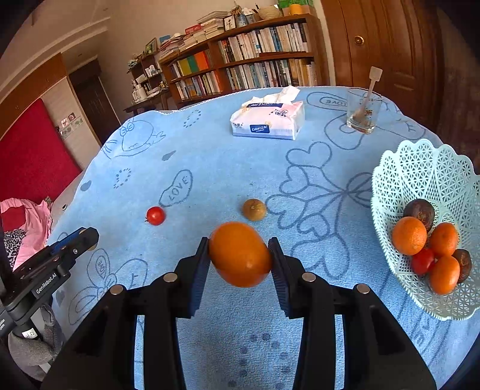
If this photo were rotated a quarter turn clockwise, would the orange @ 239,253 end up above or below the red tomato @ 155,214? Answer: below
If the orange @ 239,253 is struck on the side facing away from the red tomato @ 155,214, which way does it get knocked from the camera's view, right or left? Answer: left
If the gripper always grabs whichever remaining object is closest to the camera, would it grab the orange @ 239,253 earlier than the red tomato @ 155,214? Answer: yes
